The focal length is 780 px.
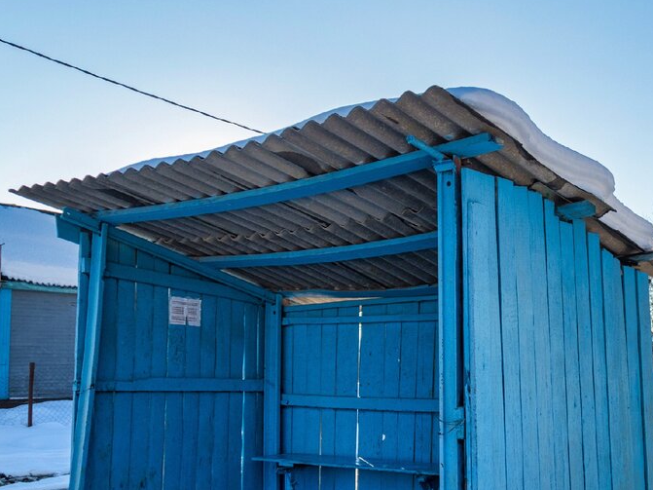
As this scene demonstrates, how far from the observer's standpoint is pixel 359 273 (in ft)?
21.9

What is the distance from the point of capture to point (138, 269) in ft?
21.5

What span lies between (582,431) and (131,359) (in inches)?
142

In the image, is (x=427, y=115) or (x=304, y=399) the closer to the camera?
(x=427, y=115)

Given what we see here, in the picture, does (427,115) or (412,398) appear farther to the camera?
(412,398)

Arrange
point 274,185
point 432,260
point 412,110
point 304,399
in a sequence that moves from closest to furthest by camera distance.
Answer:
1. point 412,110
2. point 274,185
3. point 432,260
4. point 304,399

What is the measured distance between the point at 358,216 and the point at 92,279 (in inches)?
87.8

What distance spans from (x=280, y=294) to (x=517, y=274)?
3.51 metres

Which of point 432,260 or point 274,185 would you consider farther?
point 432,260

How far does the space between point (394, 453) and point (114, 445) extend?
2.26m

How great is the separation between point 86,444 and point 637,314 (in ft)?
14.0

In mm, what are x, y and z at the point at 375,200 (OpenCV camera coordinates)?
(319, -291, 5064)

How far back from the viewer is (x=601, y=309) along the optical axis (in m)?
5.27

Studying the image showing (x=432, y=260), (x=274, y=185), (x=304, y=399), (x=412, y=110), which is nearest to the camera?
(x=412, y=110)

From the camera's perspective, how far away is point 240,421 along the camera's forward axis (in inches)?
287

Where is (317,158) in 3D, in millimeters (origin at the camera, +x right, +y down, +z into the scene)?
(-44, -503, 4580)

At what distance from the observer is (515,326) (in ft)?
14.3

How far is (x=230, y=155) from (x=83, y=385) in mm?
2456

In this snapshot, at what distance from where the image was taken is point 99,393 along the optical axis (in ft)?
20.6

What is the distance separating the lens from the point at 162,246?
6.77 meters

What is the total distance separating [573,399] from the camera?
4.78 meters

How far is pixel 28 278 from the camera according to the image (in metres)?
18.9

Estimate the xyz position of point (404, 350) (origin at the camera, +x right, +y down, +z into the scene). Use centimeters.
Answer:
(68, 91, 672)
